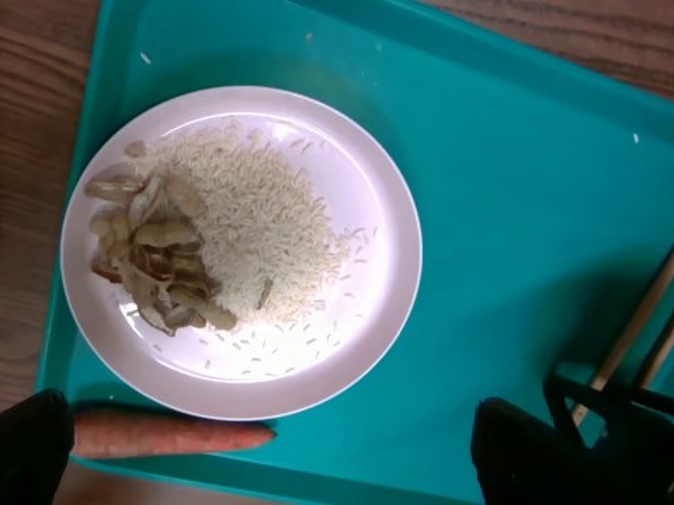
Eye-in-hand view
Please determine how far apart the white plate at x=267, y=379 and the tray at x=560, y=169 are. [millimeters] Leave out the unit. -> 207
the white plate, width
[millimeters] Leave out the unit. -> 184
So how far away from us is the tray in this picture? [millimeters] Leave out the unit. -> 251
